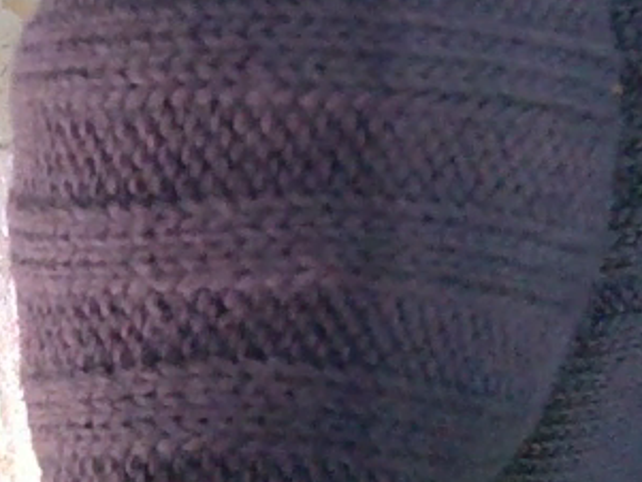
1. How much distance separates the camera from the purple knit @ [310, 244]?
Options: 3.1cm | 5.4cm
5.4cm
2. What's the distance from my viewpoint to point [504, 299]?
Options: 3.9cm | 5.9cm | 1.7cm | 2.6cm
5.9cm
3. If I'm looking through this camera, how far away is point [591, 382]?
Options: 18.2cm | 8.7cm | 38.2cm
8.7cm
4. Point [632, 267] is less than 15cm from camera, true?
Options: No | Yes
Yes
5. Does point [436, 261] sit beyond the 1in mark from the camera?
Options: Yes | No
Yes
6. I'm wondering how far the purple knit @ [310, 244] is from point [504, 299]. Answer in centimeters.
1.5cm
